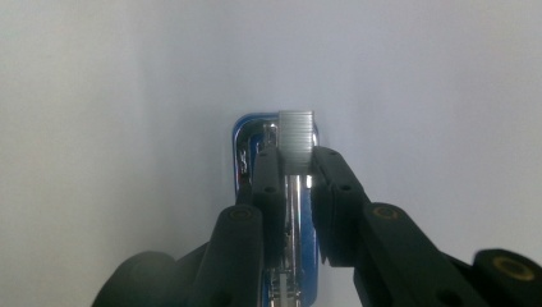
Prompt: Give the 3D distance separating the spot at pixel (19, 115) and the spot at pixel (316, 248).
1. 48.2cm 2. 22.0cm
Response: 2

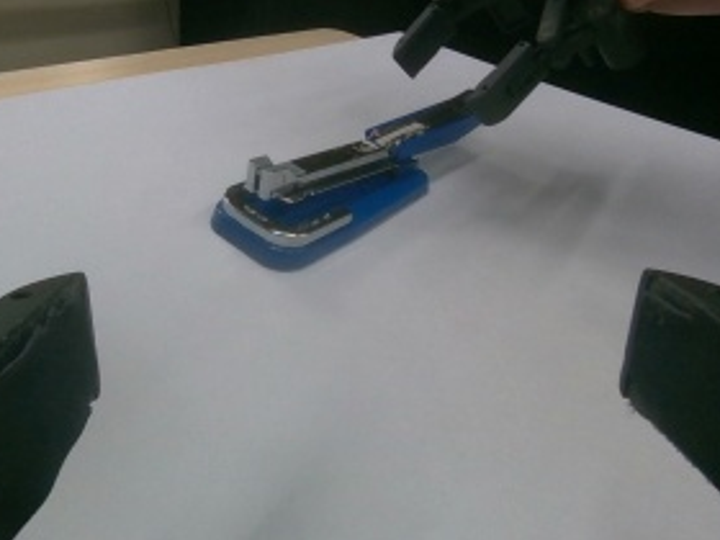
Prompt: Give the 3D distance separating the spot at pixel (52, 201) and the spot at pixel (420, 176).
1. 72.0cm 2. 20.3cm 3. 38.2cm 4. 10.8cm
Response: 2

